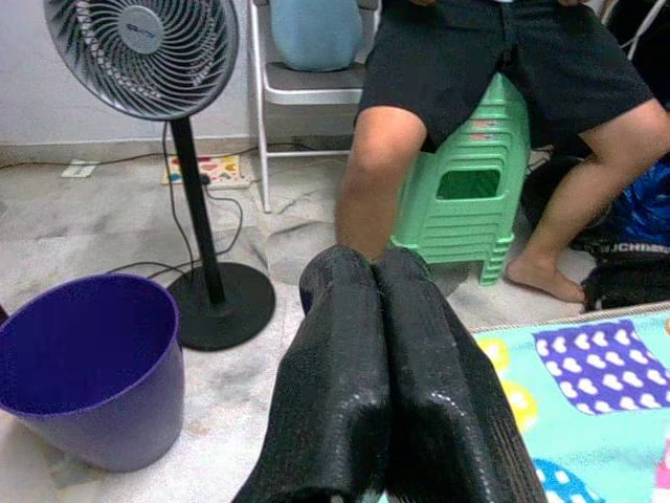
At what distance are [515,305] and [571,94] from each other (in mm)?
513

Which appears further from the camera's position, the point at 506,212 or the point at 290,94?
the point at 290,94

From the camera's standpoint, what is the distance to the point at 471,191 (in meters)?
0.987

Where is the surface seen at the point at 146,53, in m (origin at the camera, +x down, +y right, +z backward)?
(-0.273, -0.266, -0.594)

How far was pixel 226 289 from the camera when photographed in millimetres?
1076

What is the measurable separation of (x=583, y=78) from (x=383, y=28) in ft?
1.270

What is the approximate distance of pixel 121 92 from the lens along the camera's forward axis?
2.063 ft

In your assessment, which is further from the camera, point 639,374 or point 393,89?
point 393,89

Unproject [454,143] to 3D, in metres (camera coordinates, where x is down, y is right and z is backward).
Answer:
(-0.219, 0.247, -0.883)

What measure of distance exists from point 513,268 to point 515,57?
0.518 meters

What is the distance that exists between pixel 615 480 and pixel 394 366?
444mm

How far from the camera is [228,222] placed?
1300 mm

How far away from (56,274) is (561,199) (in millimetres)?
1260

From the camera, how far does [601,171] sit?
2.908ft

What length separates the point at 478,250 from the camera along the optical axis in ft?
3.462

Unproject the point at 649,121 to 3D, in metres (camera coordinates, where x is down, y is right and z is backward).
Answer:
(-0.242, 0.593, -0.807)

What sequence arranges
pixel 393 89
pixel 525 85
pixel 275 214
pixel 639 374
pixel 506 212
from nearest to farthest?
pixel 639 374 < pixel 393 89 < pixel 525 85 < pixel 506 212 < pixel 275 214

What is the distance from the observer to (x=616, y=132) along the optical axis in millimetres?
830

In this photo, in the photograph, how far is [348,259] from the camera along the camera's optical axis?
0.084 meters

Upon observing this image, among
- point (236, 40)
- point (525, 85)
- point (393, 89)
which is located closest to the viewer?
point (236, 40)

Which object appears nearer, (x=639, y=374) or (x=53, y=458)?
(x=639, y=374)

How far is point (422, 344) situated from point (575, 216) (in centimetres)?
103.2

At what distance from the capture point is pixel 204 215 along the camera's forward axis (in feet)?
2.943
